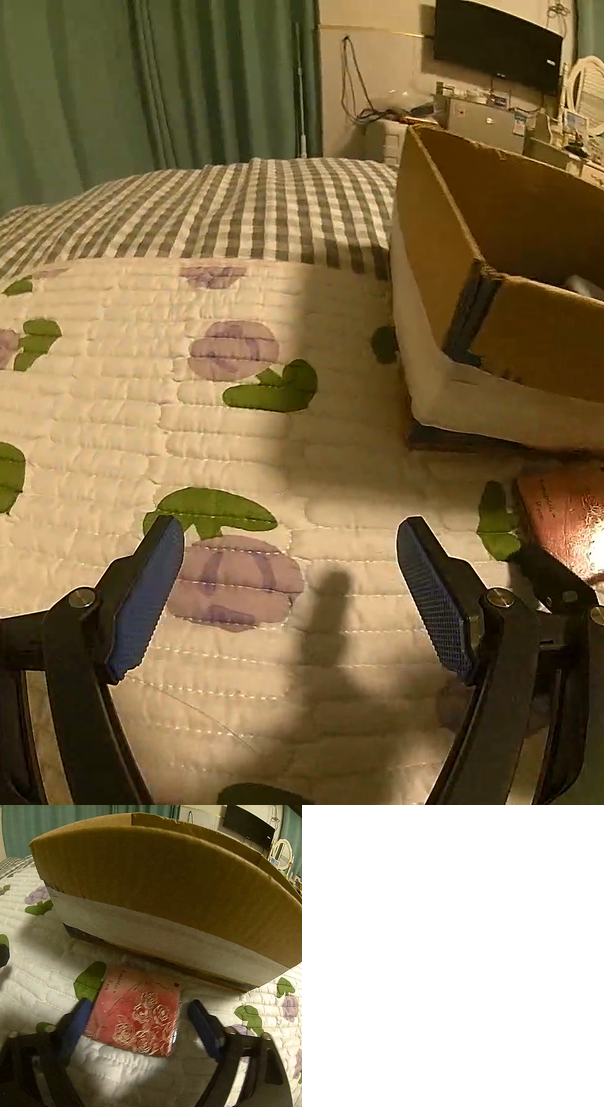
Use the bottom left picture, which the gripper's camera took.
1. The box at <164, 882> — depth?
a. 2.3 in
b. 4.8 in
a
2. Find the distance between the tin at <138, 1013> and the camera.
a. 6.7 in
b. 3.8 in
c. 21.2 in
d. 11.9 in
b
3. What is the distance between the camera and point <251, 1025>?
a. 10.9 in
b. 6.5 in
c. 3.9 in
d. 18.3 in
c
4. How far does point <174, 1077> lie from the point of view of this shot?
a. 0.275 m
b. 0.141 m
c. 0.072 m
c
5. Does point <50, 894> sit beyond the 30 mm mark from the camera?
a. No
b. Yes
b
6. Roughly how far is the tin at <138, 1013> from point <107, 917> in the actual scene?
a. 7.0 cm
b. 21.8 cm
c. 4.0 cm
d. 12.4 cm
a
